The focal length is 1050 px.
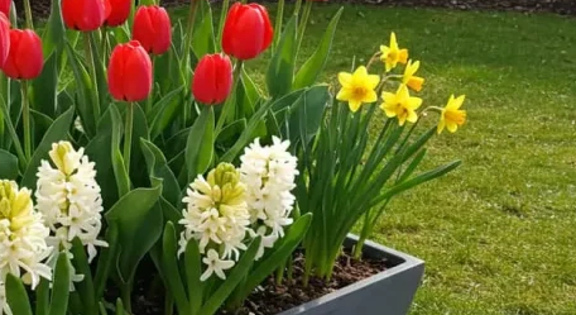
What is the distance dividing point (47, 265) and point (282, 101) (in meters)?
0.72

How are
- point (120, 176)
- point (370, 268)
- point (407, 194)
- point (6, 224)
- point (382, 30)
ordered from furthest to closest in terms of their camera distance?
1. point (382, 30)
2. point (407, 194)
3. point (370, 268)
4. point (120, 176)
5. point (6, 224)

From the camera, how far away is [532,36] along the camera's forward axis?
25.3ft

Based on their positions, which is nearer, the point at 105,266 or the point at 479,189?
the point at 105,266

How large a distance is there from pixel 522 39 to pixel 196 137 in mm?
5897

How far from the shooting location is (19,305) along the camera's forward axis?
67.4 inches

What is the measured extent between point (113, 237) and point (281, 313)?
0.41 metres

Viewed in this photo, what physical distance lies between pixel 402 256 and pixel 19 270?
3.52ft

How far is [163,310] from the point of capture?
223cm

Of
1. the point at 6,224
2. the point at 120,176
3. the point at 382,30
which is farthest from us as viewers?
the point at 382,30

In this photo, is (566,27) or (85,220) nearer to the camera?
(85,220)

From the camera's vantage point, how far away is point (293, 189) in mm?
2281

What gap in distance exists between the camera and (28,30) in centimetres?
186

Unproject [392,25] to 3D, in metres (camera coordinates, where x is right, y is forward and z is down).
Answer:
(0.78, 8.18, -1.00)

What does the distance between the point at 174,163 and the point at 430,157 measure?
2777 millimetres

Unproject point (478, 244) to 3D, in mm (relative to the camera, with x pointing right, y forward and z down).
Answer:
(656, 3748, 305)

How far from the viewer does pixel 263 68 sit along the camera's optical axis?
6076mm

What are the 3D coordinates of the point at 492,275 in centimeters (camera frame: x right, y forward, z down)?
(66, 349, 38)

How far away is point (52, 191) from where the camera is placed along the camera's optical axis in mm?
1741

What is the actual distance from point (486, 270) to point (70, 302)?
191cm

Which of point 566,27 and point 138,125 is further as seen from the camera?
point 566,27

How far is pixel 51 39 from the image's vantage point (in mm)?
2255

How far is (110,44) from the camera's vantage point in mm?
2439
